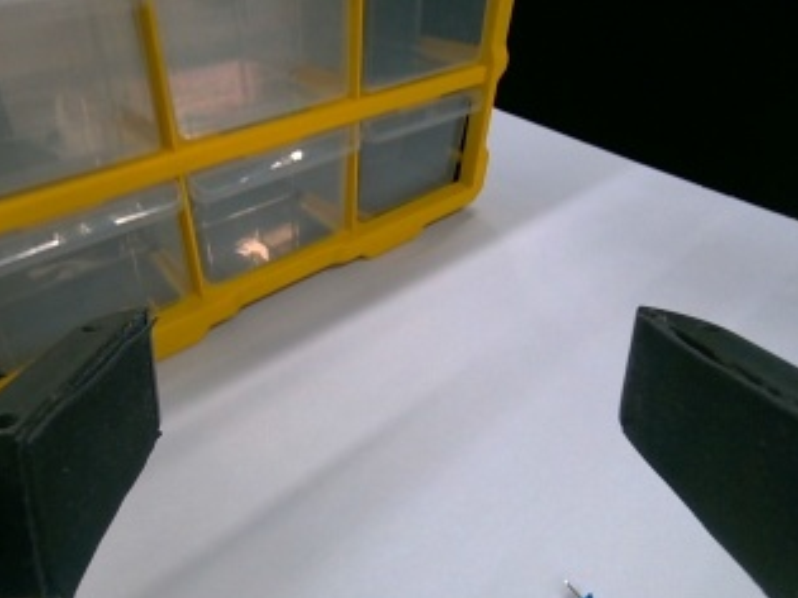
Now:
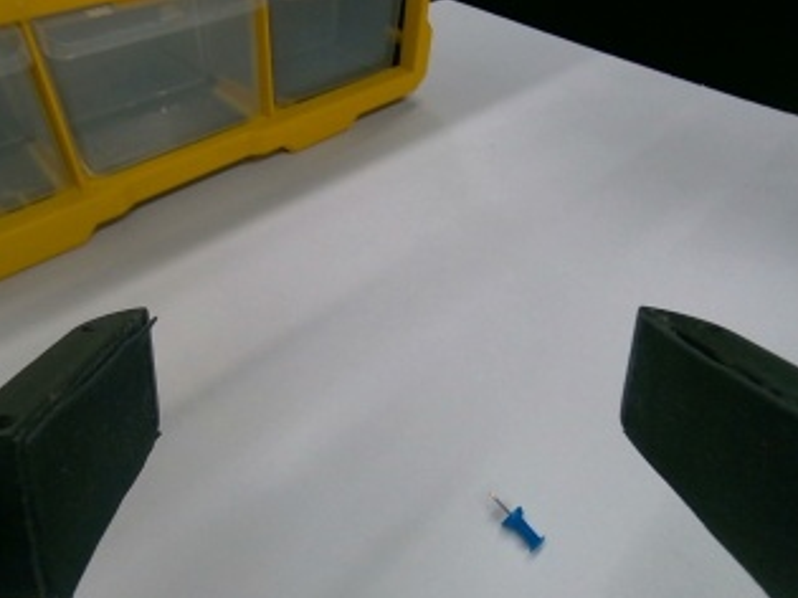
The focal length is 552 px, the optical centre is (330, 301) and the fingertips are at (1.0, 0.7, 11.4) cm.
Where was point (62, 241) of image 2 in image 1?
[181, 341]
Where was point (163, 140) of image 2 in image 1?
[268, 255]
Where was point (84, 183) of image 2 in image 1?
[204, 292]
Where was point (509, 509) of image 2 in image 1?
[581, 595]
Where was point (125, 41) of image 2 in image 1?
[253, 186]
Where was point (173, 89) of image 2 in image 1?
[280, 216]
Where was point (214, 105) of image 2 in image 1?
[310, 225]
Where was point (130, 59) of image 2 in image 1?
[251, 196]
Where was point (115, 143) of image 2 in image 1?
[231, 261]
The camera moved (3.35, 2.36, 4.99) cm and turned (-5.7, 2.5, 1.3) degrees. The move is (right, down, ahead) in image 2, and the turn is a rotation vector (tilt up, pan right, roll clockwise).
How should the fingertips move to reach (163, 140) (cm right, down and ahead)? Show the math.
In image 1: (268, 255)
Lens distortion: small
Corrected for the turn = (268, 255) rotated by (5.7, -2.5, -1.3) degrees = (241, 200)
Parallax in x = 241 - 163 = 78 px
Pixels from centre = 241 - 330 = -89 px
Depth = (focal length · move right - pixels from centre · move ahead) / parallax = (552 · 3.35 - (-89) · 4.99) / 78 = (1849.2 - (-444.11)) / 78 = 2293.31 / 78 = 29.4 cm
Right of the camera = (x - centre x) · depth / focal length = (163 - 330) · 29.4 / 552 = -8.9 cm
Down from the camera = (y - centre y) · depth / focal length = (140 - 301) · 29.4 / 552 = -8.6 cm
From the fingertips = (right, down, depth) - fingertips = (-8.9, -8.6, 29.4) - (1.0, 0.7, 11.4) = (-9.9, -9.3, 18.0) cm
Is that point where the fingertips would close? no
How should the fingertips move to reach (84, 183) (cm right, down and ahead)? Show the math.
In image 1: (204, 292)
Lens distortion: small
Corrected for the turn = (204, 292) rotated by (5.7, -2.5, -1.3) degrees = (177, 240)
Parallax in x = 177 - 84 = 93 px
Pixels from centre = 177 - 330 = -153 px
Depth = (focal length · move right - pixels from centre · move ahead) / parallax = (552 · 3.35 - (-153) · 4.99) / 93 = (1849.2 - (-763.47)) / 93 = 2612.67 / 93 = 28.1 cm
Right of the camera = (x - centre x) · depth / focal length = (84 - 330) · 28.1 / 552 = -12.5 cm
Down from the camera = (y - centre y) · depth / focal length = (183 - 301) · 28.1 / 552 = -6.0 cm
From the fingertips = (right, down, depth) - fingertips = (-12.5, -6.0, 28.1) - (1.0, 0.7, 11.4) = (-13.5, -6.7, 16.7) cm
Is that point where the fingertips would close? no
